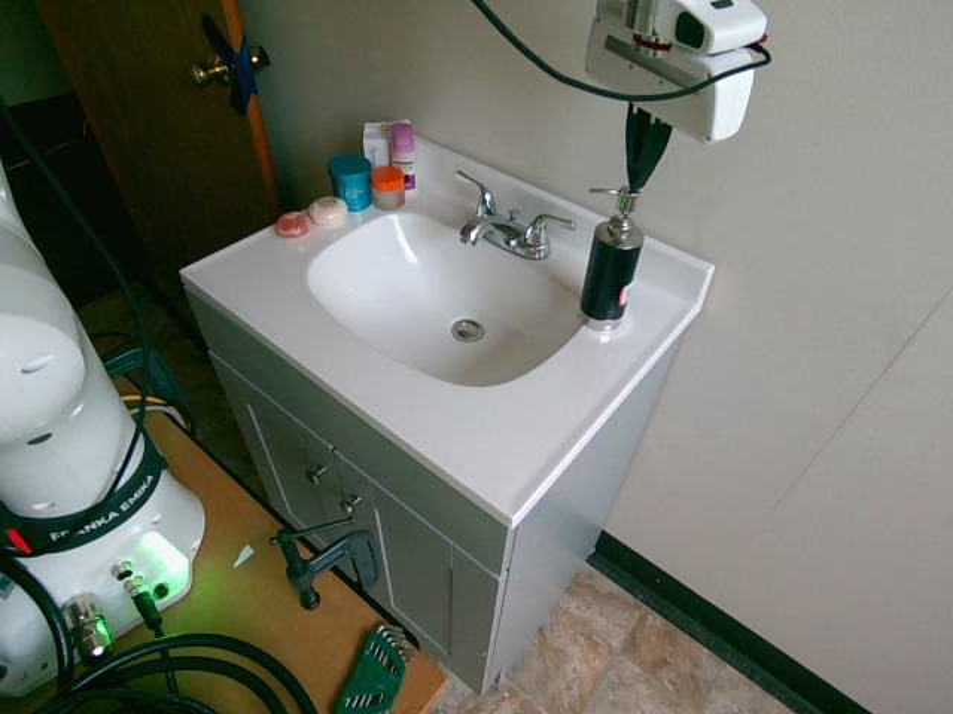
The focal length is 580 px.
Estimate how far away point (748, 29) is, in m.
0.484
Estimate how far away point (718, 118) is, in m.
0.520
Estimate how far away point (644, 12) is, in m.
0.519
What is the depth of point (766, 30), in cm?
49.7
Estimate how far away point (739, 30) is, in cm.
48.1
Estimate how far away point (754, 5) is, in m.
0.497
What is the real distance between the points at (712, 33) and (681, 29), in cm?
3.2
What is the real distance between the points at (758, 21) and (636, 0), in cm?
10.5
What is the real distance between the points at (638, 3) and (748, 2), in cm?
9.1
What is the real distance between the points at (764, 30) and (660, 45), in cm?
8.7
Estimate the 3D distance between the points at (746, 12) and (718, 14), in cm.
2.7
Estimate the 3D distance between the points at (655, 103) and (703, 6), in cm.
10.2
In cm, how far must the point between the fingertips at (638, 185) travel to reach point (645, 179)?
1.5
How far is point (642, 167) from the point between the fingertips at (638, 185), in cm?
3.6
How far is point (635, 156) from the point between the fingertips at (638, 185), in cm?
3.9
